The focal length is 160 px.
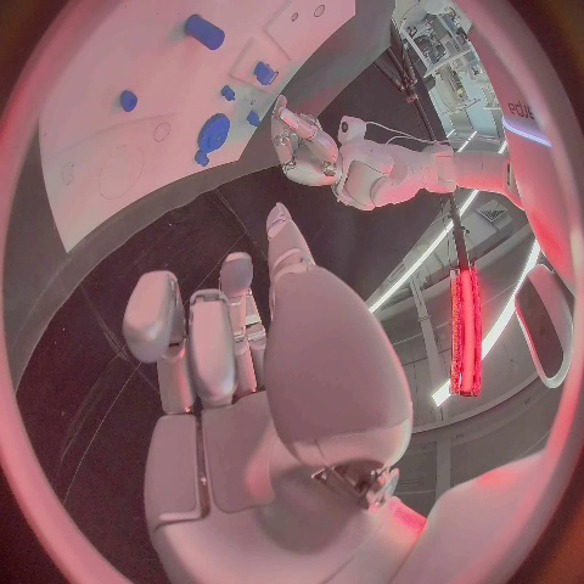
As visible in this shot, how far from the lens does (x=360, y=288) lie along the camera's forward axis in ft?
4.07

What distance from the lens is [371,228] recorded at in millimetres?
1074

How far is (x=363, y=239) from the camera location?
1.10 metres

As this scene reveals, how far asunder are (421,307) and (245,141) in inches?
114.95

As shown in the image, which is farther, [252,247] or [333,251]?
[333,251]

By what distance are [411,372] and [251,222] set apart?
2.95 m

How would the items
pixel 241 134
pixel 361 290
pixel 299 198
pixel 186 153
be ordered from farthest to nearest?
1. pixel 361 290
2. pixel 299 198
3. pixel 241 134
4. pixel 186 153

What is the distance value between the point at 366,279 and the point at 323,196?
0.62m

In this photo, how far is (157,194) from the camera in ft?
0.67

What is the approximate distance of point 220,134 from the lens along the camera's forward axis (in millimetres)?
207

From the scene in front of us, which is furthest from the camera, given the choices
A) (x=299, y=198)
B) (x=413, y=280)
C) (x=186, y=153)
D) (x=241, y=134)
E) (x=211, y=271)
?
(x=413, y=280)

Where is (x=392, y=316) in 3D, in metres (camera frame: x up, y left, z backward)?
(-0.395, -2.070, -2.793)

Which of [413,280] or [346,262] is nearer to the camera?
[346,262]

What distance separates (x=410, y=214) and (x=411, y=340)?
6.919ft

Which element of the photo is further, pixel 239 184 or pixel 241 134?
pixel 239 184

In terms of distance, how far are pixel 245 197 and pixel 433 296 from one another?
317.8 cm

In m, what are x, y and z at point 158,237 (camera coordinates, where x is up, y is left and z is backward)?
(0.183, 0.541, -0.555)

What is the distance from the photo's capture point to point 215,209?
0.75 meters

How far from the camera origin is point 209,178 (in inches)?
12.88

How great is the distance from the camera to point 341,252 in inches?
44.99

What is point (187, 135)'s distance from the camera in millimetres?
171

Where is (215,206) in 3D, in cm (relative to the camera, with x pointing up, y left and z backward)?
(35.0, 36.0, -74.8)

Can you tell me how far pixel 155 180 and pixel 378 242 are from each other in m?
1.31
